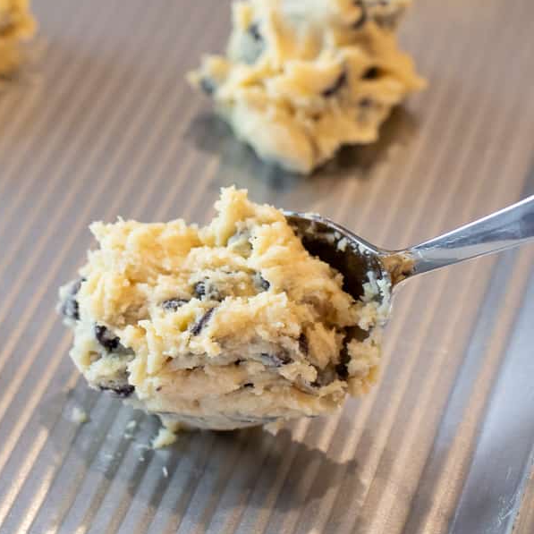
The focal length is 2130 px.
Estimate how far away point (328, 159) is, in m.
0.41
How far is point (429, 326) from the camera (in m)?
0.38
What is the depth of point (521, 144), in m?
0.42
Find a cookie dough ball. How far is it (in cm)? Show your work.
Location: (218, 320)
Edge pixels: (61, 294), (377, 345)
Apparent span = sqrt((377 - 61)**2 + (345 - 294)**2) = 320 px
Physical span ~ 5.2 cm
Distance = focal length * physical span / apparent span = 2130 * 5.2 / 320 = 34.6 cm
